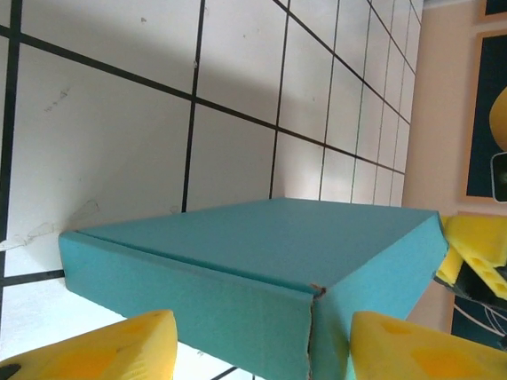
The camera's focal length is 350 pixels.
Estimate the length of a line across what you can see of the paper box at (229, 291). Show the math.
Physical span: about 16.1 cm
Edges: (67, 278), (412, 306)
Apparent span = sqrt((412 - 67)^2 + (306 - 278)^2) = 346 px
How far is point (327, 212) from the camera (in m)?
0.229
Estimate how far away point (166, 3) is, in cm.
19.7
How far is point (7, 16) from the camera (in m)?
0.136
